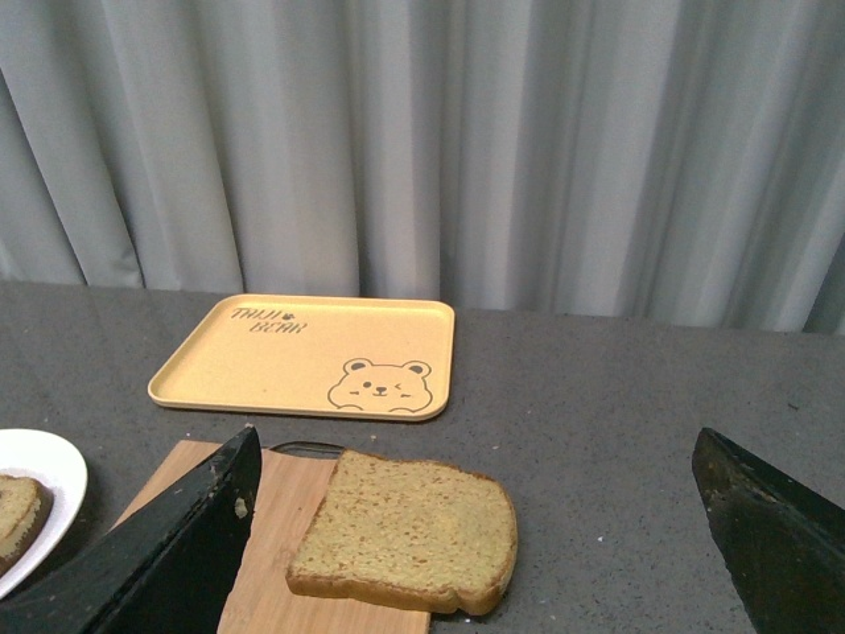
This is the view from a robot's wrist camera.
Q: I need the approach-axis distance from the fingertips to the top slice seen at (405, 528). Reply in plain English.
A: Along where the gripper points, the separation between its tips and the top slice seen at (405, 528) is 170 mm.
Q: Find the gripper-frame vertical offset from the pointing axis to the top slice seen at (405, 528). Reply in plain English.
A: The up/down move of the end effector in its own frame that lines it up with the top slice seen at (405, 528) is 239 mm down.
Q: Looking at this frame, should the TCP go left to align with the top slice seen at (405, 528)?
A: yes
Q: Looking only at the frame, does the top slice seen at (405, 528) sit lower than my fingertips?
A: Yes.
